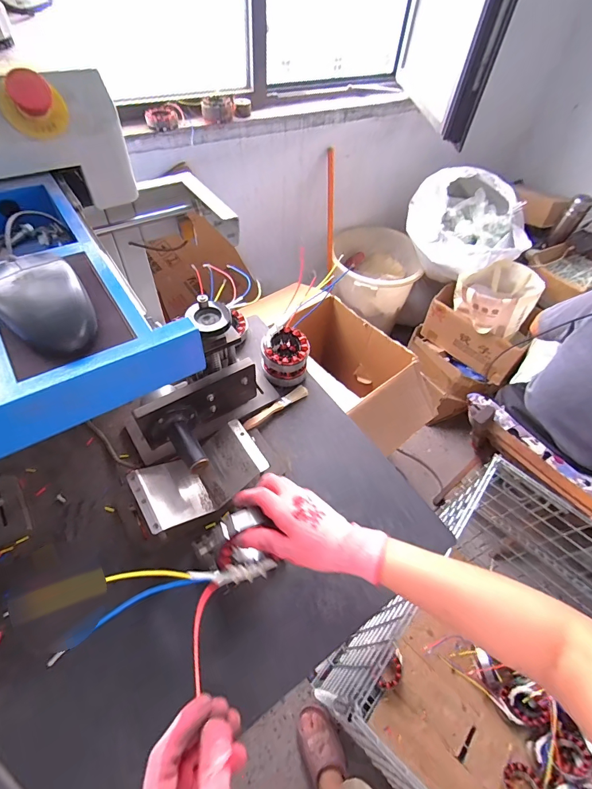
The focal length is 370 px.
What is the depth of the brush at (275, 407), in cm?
68.6
